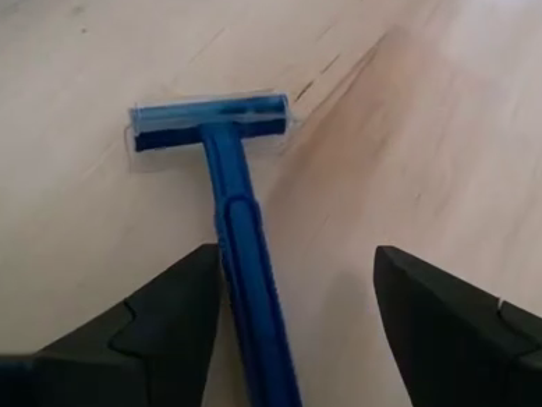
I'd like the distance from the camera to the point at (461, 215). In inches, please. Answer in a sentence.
The point at (461, 215) has a depth from the camera of 4.7 in.

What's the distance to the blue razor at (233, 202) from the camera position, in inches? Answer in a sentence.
The range from the camera to the blue razor at (233, 202) is 3.9 in.

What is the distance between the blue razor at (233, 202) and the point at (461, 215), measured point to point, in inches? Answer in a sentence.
The 3D distance between the blue razor at (233, 202) and the point at (461, 215) comes to 2.4 in.

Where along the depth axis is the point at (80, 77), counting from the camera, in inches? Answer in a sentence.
In this image, the depth of the point at (80, 77) is roughly 4.4 in.

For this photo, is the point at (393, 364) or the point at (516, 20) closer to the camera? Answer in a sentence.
The nearer to the camera, of the point at (393, 364) and the point at (516, 20), is the point at (393, 364).

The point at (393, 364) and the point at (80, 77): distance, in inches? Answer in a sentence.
The actual distance between the point at (393, 364) and the point at (80, 77) is close to 4.0 in.

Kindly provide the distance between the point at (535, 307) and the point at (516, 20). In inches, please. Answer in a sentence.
The direct distance between the point at (535, 307) and the point at (516, 20) works out to 3.7 in.

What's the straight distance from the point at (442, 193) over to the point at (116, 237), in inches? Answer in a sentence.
The real-world distance between the point at (442, 193) and the point at (116, 237) is approximately 3.3 in.

